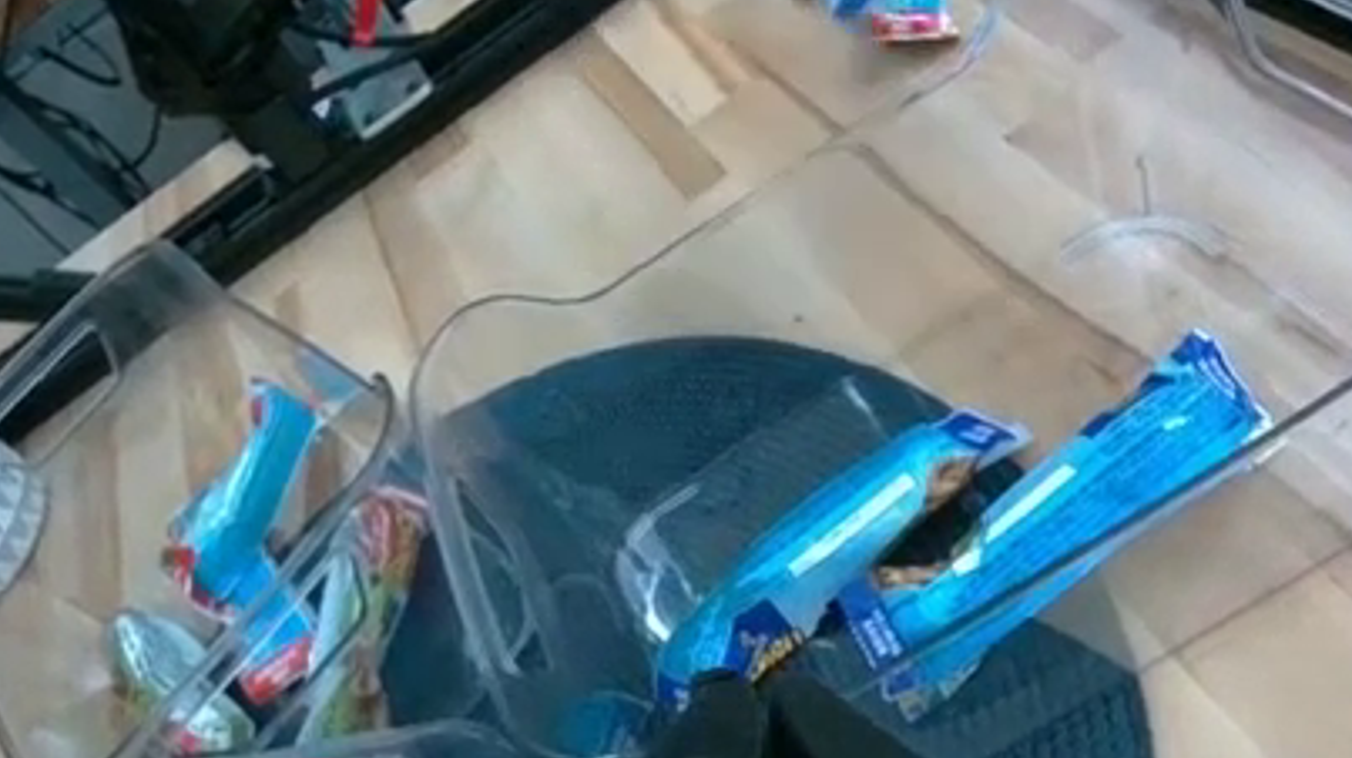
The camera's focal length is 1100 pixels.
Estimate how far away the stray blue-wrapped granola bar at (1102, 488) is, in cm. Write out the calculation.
Physical size ≈ 12.9 cm
Opposite edges: (869, 661), (1242, 386)
Apparent size = √((1242 - 869)² + (661 - 386)²) = 463 px
Distance = focal length · physical size / apparent size = 1100 · 12.9 / 463 = 30.6 cm
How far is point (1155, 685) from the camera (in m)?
0.288
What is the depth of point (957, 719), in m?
0.303
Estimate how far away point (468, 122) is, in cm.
62.2
